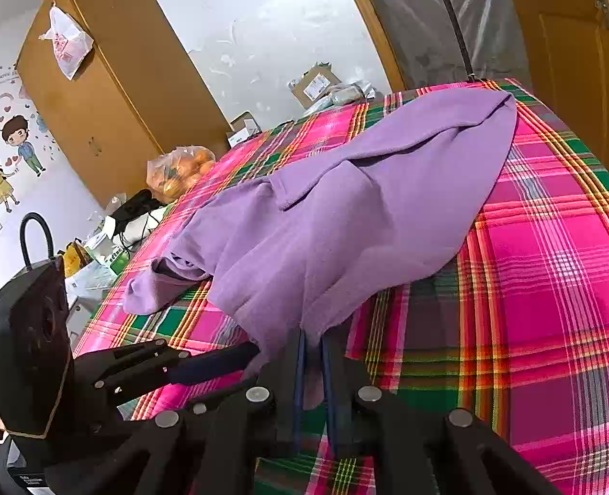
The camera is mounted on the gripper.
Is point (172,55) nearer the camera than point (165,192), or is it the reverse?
point (165,192)
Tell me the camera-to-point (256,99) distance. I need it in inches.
58.9 inches
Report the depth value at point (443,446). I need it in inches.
2.4 inches
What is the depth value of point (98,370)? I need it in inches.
5.4 inches
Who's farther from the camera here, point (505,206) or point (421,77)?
point (421,77)
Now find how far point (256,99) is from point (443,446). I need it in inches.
67.5 inches
